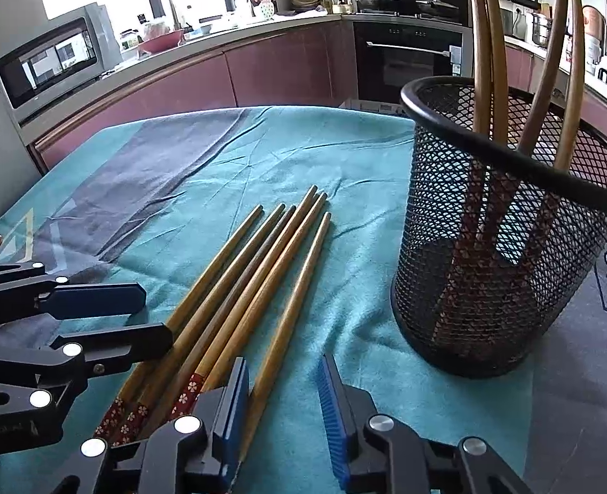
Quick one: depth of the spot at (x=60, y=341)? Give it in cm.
8.8 centimetres
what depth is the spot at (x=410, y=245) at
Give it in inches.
4.5 inches
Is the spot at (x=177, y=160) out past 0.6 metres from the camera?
no
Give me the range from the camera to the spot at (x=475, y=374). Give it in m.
0.107 metres
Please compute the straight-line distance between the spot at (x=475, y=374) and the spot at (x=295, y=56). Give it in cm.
162.4 centimetres
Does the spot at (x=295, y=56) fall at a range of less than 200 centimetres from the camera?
yes
